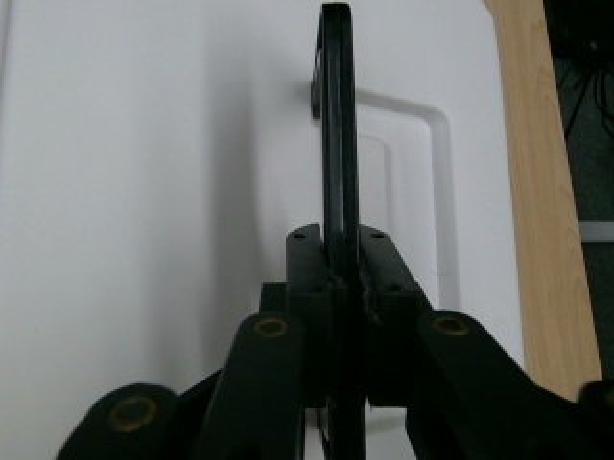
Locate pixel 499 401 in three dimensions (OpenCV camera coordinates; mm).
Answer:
(25, 23, 55)

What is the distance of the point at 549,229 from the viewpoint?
39.5 centimetres

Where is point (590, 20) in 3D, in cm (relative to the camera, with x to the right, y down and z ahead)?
(88.4, -65.8, 131.6)

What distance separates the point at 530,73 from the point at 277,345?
0.44 m

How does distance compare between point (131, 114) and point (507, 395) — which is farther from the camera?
point (131, 114)

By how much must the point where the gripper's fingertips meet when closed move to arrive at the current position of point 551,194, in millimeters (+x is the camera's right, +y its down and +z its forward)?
(227, -42, 288)

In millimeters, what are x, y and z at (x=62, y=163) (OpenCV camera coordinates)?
(-78, -21, 130)

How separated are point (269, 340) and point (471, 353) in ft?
0.10

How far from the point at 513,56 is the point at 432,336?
41.8cm

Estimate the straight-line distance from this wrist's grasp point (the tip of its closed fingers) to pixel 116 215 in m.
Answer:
0.08

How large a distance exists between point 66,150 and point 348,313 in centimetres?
10.7

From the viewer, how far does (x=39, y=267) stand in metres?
0.12

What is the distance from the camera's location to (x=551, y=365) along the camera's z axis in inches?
14.85

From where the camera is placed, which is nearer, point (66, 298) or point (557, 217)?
point (66, 298)

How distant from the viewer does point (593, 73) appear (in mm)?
1438

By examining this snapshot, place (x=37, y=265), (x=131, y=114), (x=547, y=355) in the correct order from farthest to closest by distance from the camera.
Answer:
(x=547, y=355), (x=131, y=114), (x=37, y=265)

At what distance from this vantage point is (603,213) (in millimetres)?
1394

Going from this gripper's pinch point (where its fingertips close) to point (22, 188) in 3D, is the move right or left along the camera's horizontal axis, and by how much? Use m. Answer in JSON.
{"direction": "left", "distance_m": 0.090}

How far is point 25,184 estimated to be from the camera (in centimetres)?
12.1

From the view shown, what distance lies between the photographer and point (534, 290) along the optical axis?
378mm

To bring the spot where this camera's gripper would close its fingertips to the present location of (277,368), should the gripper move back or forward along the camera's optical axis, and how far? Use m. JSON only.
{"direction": "back", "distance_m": 0.051}

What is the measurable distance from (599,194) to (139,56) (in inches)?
63.67

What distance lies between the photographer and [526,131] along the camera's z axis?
15.62 inches

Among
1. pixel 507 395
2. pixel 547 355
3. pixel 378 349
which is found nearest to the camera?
pixel 507 395

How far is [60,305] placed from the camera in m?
0.12

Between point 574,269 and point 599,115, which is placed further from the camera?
point 599,115

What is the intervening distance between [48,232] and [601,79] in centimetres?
181.5
